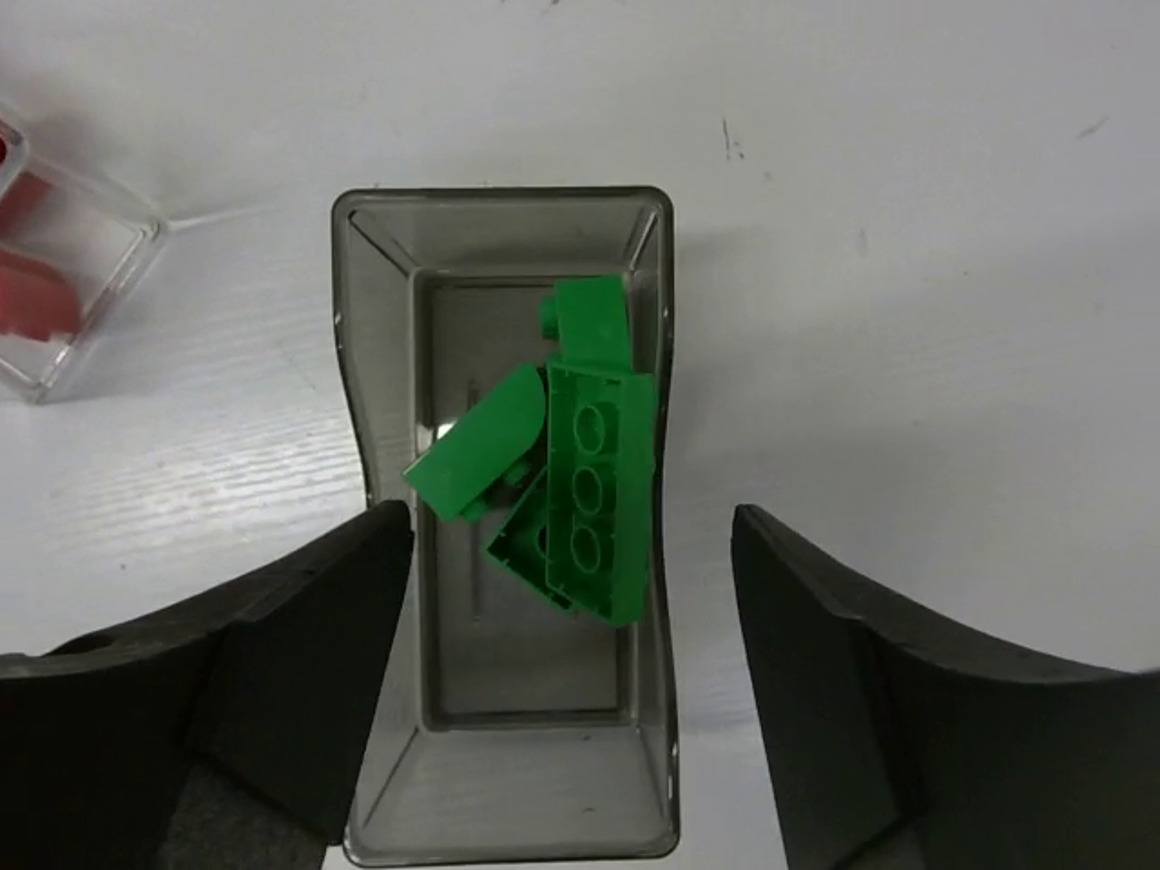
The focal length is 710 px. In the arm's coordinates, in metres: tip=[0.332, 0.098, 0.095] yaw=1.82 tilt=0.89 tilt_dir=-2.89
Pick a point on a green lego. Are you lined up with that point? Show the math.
Green lego: pixel (490, 439)
Going straight down, the gripper lands at: (574, 509)
Gap right in the image ≈ -0.022 m
Gap up in the image ≈ 0.017 m
Image right, in the arm's axes = (cos(yaw), sin(yaw)) = (cos(1.82), sin(1.82)) = (-0.247, 0.969)
Image up, in the arm's axes = (-sin(yaw), cos(yaw)) = (-0.969, -0.247)
Move = gap right × image right + gap up × image up = -0.022 × (-0.247, 0.969) + 0.017 × (-0.969, -0.247) = (-0.011, -0.026) m
Target = tip + move = (0.332, 0.098) + (-0.011, -0.026) = (0.321, 0.072) m
Length of the move = √((-0.011)² + (-0.026)²) = 0.028 m
Lined up (within 0.02 m)? 0.028 ≥ 0.02, so no
